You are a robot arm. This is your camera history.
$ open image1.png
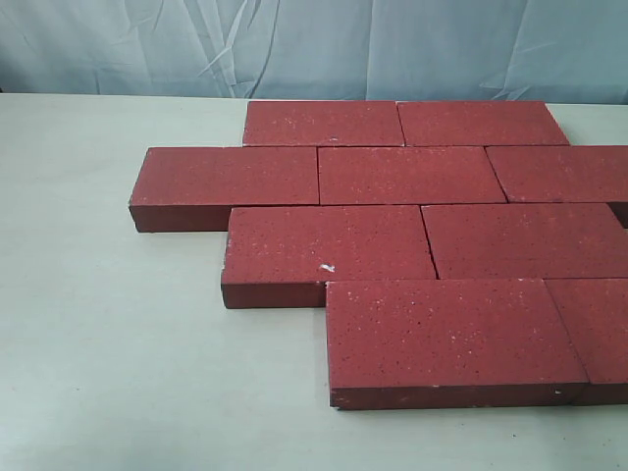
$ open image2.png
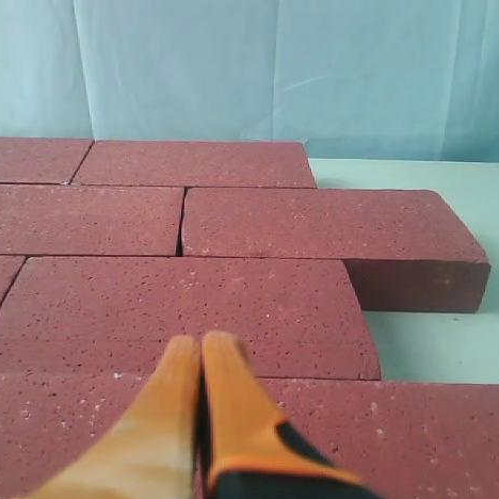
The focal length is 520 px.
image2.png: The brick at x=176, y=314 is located 8.8 in from the end effector's fingertips.
